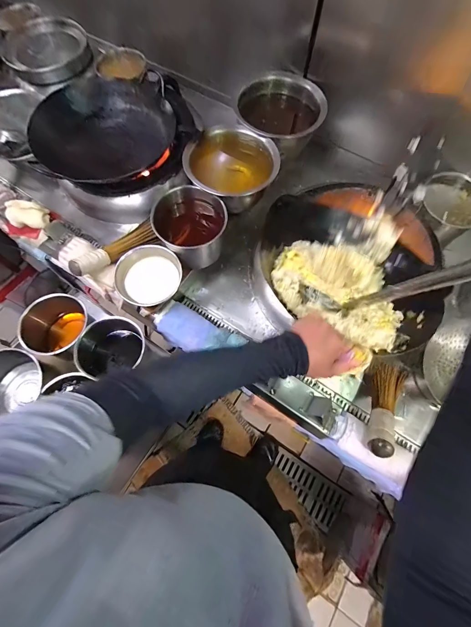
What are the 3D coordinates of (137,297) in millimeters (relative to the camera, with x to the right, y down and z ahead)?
(-243, -39, 657)

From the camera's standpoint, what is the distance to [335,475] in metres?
1.27

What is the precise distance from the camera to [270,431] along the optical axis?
1368 mm

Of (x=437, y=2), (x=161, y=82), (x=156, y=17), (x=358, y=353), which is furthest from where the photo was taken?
(x=156, y=17)

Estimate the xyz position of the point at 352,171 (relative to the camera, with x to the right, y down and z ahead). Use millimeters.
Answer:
(440, -532, 995)

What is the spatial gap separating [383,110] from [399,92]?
55 mm

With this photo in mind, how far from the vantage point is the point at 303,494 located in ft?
4.21

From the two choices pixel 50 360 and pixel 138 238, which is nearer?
pixel 50 360

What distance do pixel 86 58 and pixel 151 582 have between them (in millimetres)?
1591

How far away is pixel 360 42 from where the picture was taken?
76.3 centimetres

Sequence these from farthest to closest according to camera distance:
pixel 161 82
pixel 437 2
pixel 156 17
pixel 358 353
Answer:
pixel 156 17, pixel 161 82, pixel 437 2, pixel 358 353

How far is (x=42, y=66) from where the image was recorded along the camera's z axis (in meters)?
0.99

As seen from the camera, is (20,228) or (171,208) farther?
(20,228)

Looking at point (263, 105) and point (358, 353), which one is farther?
point (263, 105)

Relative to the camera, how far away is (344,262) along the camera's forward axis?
609 mm

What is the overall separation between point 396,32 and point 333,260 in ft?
2.27

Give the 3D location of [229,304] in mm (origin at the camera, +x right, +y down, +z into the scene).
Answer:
(-18, -28, 826)

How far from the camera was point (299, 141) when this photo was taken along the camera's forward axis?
0.90 meters

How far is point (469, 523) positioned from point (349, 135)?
3.574 feet

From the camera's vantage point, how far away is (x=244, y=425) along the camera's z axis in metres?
1.38

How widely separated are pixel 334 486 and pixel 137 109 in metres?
1.81

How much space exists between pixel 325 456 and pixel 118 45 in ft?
6.72

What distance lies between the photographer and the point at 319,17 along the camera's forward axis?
734 mm
